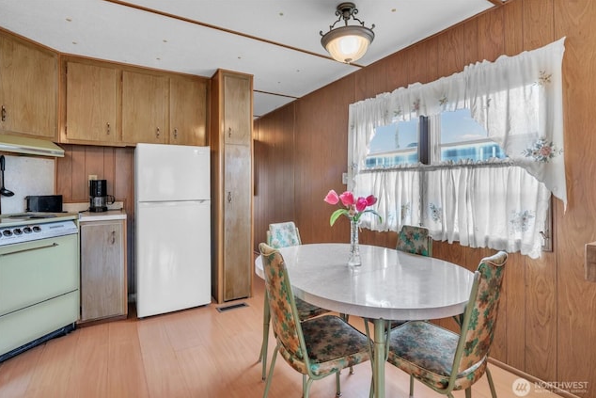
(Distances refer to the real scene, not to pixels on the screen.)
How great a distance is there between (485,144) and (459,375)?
1.62 metres

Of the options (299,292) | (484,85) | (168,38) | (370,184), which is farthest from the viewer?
(370,184)

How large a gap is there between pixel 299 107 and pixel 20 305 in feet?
12.0

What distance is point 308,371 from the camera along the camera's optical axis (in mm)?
1324

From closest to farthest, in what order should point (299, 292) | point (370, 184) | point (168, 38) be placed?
point (299, 292)
point (168, 38)
point (370, 184)

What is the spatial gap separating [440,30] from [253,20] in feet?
4.90

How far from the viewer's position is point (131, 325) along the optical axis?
9.09 feet

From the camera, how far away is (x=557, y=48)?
5.82ft

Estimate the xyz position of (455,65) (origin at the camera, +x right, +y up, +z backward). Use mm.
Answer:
(1239, 1050, -2343)

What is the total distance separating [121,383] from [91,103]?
8.42ft

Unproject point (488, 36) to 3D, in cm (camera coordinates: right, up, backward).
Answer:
(136, 116, -213)

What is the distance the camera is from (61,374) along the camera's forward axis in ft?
6.59

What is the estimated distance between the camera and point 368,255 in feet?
6.76

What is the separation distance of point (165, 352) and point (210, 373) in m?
0.49

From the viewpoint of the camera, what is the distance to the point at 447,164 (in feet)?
7.79

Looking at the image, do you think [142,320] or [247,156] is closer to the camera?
[142,320]

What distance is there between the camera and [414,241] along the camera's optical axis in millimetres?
2177

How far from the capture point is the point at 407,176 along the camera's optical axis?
8.85 feet

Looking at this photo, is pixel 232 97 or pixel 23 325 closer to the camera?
pixel 23 325

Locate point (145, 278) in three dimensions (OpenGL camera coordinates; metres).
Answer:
(-1.47, -0.76, -2.86)

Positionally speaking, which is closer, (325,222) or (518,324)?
(518,324)

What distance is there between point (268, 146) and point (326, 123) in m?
1.74

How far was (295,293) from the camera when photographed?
56.3 inches
